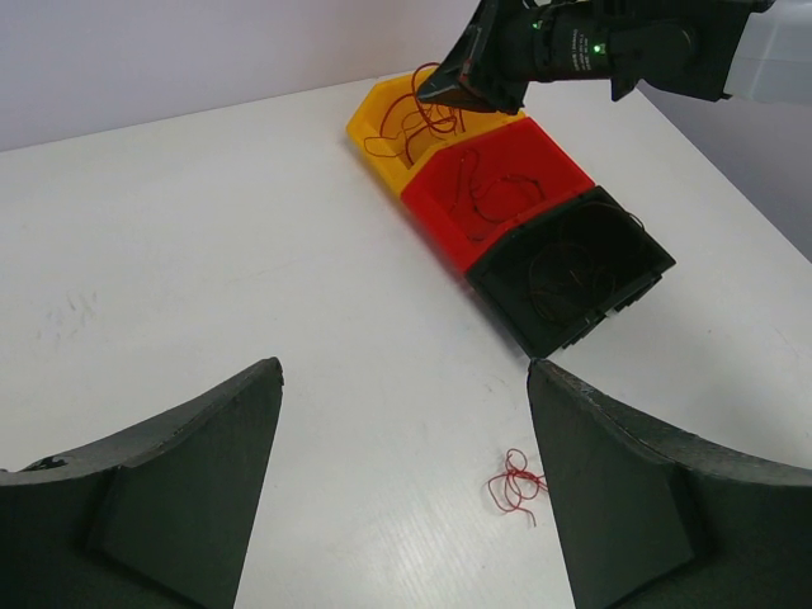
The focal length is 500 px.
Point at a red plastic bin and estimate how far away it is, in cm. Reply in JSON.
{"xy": [486, 184], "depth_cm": 61.2}
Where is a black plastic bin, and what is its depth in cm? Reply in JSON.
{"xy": [585, 259], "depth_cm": 58.7}
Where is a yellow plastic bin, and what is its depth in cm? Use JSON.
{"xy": [385, 152], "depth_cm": 57.4}
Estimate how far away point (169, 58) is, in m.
0.546
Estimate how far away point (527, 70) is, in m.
0.416
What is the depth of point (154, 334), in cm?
46.8
